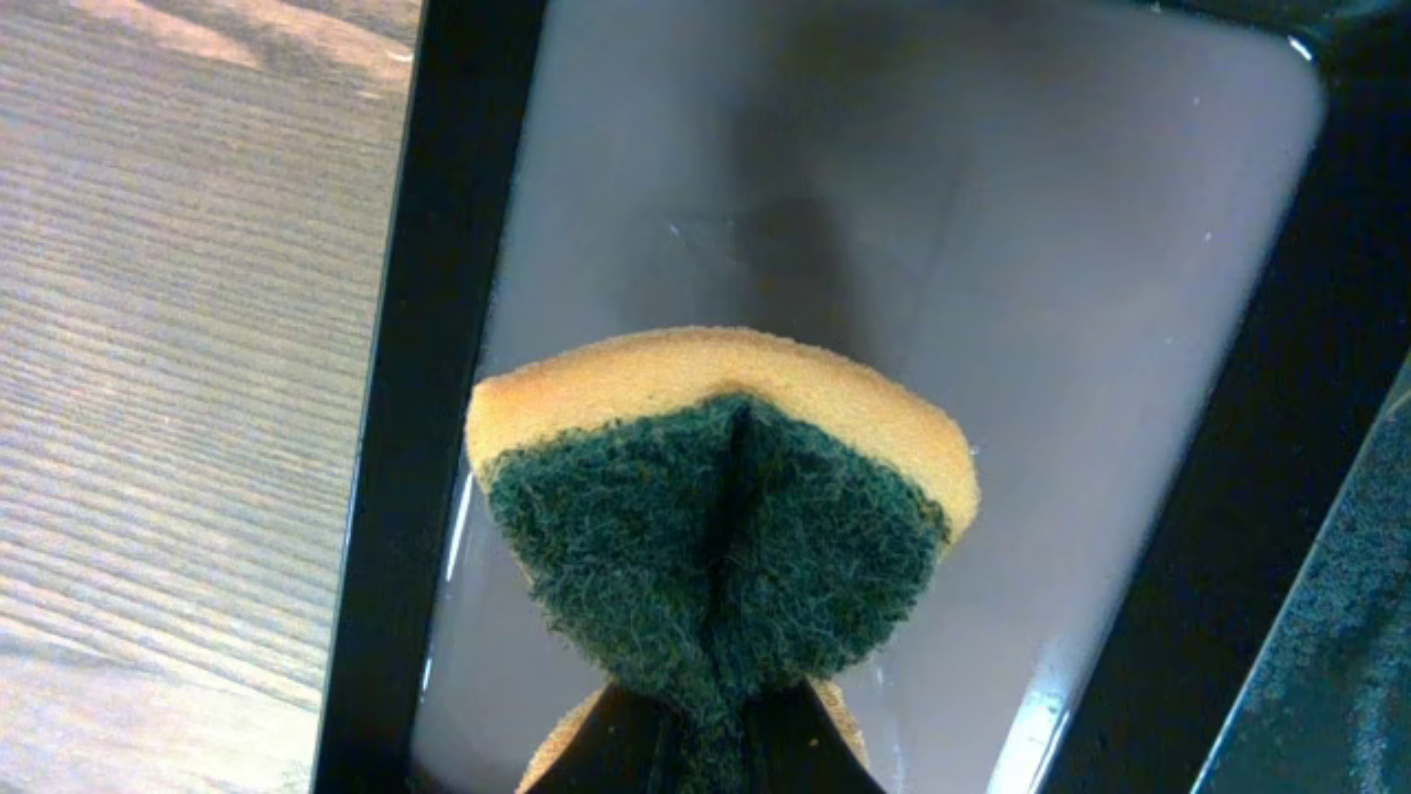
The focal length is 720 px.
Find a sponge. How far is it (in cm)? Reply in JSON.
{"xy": [733, 488], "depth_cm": 7.9}
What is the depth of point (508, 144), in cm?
16.6
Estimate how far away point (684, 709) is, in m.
0.07
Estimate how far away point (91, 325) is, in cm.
19.5
